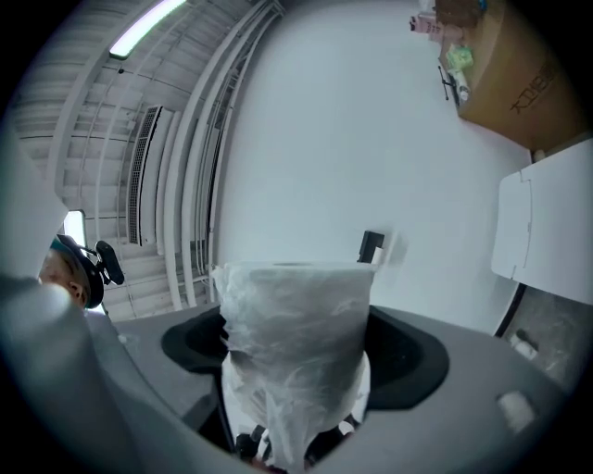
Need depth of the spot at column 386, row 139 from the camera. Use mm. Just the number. 620
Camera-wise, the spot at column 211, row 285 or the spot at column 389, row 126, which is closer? spot at column 389, row 126
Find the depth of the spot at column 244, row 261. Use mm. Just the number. 1292
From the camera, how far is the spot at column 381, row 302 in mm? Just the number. 705
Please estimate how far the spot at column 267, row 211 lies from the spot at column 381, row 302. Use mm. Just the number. 1014
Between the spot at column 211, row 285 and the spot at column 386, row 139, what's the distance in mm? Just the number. 2201
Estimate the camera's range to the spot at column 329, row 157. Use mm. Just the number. 805
